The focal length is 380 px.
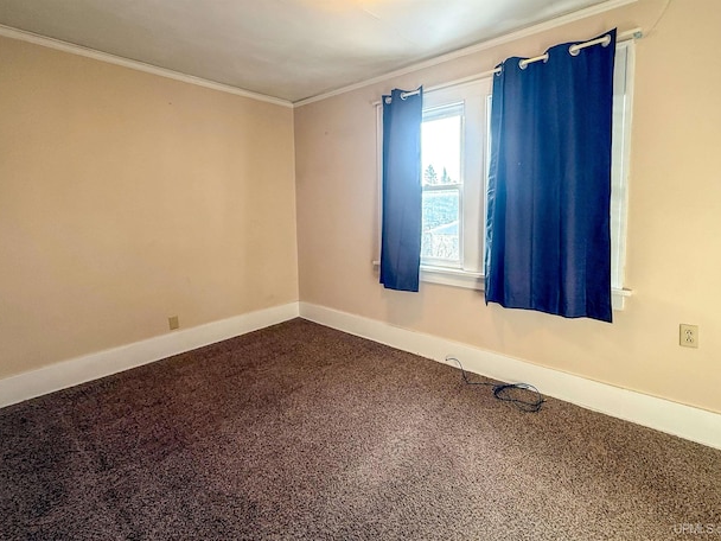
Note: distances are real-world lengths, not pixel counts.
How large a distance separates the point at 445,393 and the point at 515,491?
872 millimetres

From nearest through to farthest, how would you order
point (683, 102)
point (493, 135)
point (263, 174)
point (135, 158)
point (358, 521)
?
point (358, 521), point (683, 102), point (493, 135), point (135, 158), point (263, 174)

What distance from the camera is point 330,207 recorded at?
3.69 m

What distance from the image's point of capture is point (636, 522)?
1456 mm

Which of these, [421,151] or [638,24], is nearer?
[638,24]

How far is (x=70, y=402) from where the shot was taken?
7.98ft

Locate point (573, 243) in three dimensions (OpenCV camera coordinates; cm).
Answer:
(121, -15, 213)

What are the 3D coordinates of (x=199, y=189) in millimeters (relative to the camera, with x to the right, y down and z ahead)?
(-1385, -702, 3270)

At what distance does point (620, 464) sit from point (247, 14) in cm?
300

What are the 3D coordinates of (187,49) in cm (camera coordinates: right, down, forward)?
(-116, -150, 256)

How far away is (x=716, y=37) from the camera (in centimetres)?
176

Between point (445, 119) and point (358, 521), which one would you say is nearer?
point (358, 521)

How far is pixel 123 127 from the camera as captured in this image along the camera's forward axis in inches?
110

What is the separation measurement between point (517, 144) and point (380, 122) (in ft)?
4.13

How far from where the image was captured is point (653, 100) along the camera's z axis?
1937mm

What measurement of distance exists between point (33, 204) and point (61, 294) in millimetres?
612

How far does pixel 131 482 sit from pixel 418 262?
218 cm

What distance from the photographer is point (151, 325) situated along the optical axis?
3.07 meters

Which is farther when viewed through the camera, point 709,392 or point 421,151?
point 421,151

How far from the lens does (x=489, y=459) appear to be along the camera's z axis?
184cm

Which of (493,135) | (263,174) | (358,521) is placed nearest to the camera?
(358,521)

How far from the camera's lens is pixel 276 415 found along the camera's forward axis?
88.4 inches

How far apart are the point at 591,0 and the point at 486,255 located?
149 cm
